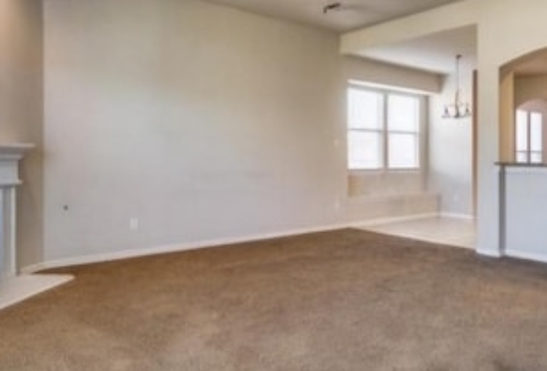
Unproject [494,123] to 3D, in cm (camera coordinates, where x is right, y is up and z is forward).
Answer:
(244, 68, 521)

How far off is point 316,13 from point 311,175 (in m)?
2.29

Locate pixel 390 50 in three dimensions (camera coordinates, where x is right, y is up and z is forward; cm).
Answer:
(175, 201, 719)

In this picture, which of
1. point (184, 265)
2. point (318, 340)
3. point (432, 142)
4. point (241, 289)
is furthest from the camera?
point (432, 142)

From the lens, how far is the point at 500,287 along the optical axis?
4094 mm

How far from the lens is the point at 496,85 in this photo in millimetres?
5161

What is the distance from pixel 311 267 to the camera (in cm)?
513

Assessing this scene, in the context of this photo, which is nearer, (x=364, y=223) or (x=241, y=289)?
(x=241, y=289)

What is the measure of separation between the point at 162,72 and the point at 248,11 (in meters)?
1.42

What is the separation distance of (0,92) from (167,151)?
182cm

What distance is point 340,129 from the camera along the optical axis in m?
7.67

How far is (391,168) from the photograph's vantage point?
9.04 metres

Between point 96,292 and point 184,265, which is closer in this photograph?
point 96,292

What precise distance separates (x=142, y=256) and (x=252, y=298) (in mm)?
2153

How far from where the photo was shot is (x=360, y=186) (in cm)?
850

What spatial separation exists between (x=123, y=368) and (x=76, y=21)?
390cm

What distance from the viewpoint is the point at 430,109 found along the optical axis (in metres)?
9.41

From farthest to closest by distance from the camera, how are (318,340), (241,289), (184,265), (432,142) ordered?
(432,142) → (184,265) → (241,289) → (318,340)

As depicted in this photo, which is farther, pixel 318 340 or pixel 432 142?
pixel 432 142

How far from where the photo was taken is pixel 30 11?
201 inches

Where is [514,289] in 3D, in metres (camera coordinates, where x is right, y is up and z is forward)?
(2.04, -0.87, 4.02)

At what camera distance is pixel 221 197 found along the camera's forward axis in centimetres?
655

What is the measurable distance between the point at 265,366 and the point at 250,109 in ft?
14.3
